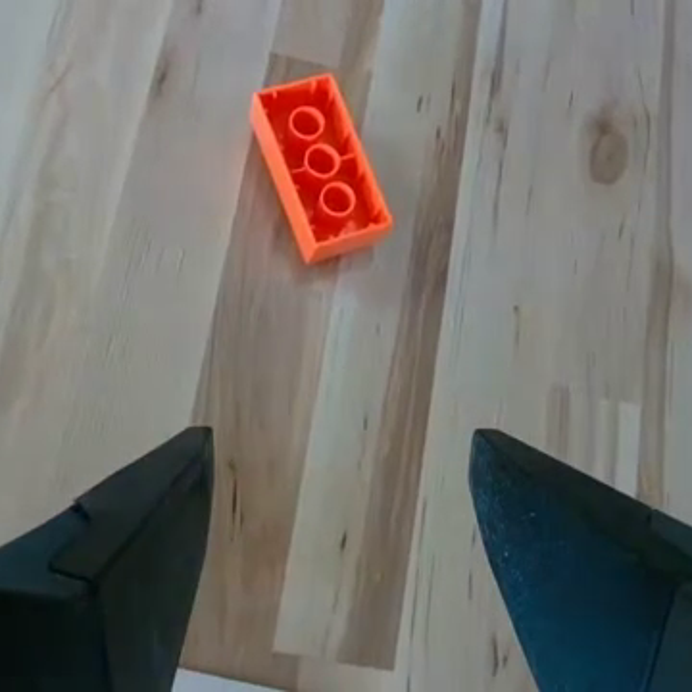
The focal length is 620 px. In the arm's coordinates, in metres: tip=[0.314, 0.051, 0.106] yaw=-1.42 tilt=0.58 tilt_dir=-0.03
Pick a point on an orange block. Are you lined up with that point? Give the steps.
Orange block: at (321, 164)
Spot straight below the gripper: (286, 478)
Error right in the picture ≈ 0.012 m
Error up in the picture ≈ 0.117 m
Picture right, in the arm's axes = (cos(yaw), sin(yaw)) = (cos(-1.42), sin(-1.42)) = (0.150, -0.989)
Picture up, in the arm's axes = (-sin(yaw), cos(yaw)) = (0.989, 0.150)
Move = error right × picture right + error up × picture up = 0.012 × (0.150, -0.989) + 0.117 × (0.989, 0.150) = (0.118, 0.006) m
New position = tip + move = (0.314, 0.051) + (0.118, 0.006) = (0.432, 0.057) m
Length of the move = √(0.118² + 0.006²) = 0.118 m
Lined up (within 0.02 m)? 0.118 ≥ 0.02, so no
